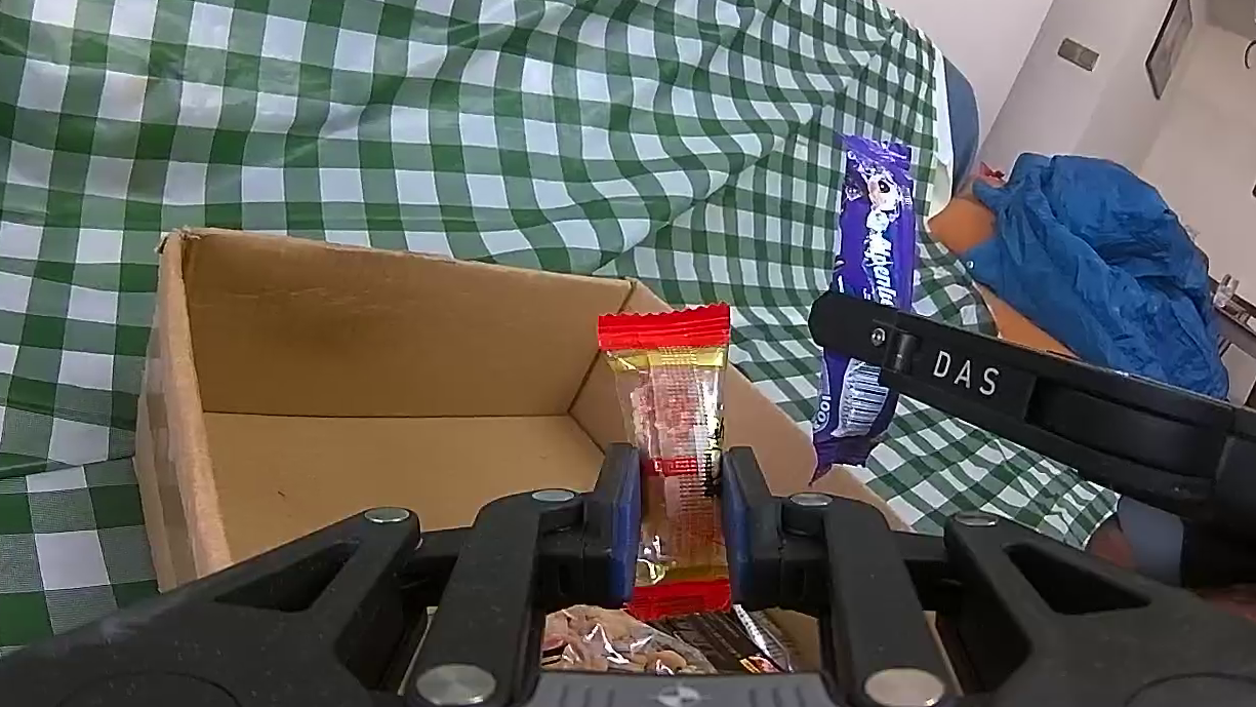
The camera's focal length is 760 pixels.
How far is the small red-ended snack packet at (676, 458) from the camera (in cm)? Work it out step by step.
Physical size: about 6.3 cm
Endpoints: (662, 313), (691, 612)
Size in the image = sqrt((691 - 662)^2 + (612 - 313)^2) = 300 px
Distance = focal length * physical size / size in the image = 760 * 6.3 / 300 = 16.0 cm
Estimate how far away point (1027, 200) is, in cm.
120.7
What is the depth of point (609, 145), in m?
0.704
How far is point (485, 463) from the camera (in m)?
0.402
